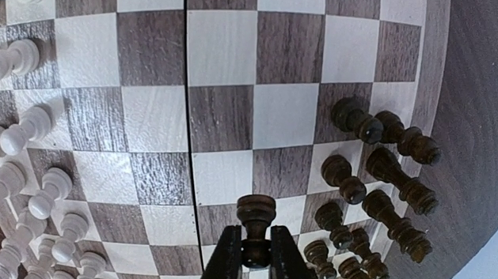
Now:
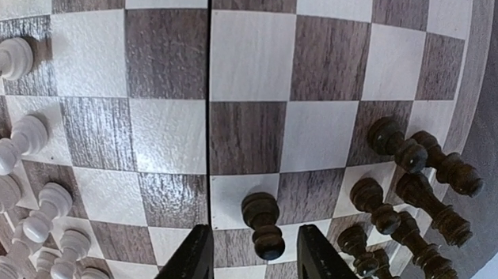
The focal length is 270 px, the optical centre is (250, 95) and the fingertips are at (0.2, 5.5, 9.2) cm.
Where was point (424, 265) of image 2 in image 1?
[398, 238]
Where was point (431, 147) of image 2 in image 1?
[392, 124]
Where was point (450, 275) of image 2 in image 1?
[423, 245]
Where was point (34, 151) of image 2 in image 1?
[39, 137]
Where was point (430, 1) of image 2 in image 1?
out of view
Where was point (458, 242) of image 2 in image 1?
[424, 210]
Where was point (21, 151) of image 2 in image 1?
[29, 136]
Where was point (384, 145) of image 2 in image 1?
[345, 121]
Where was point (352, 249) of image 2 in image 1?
[328, 224]
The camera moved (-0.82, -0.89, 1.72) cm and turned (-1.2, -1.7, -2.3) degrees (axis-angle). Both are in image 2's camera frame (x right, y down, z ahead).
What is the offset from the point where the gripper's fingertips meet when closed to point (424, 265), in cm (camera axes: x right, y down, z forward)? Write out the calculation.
Match in image 1: (398, 238)
Lens distortion: too large to triangulate
Estimated depth ~ 9.5 cm
Right of the camera ~ 8.6 cm
Down from the camera ~ 8.5 cm
Offset = (right, down, depth) - fingertips = (8.6, 8.5, 9.5) - (0.2, 5.5, 9.2) = (8.4, 3.0, 0.3) cm
Between the fingers? no
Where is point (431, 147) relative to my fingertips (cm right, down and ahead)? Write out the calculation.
Match in image 1: (392, 124)
Lens distortion: too large to triangulate
Estimated depth ~ 10.1 cm
Right of the camera ~ 8.1 cm
Down from the camera ~ 2.4 cm
Offset = (right, down, depth) - fingertips = (8.1, 2.4, 10.1) - (0.2, 5.5, 9.2) = (7.9, -3.1, 0.9) cm
Between the fingers? no
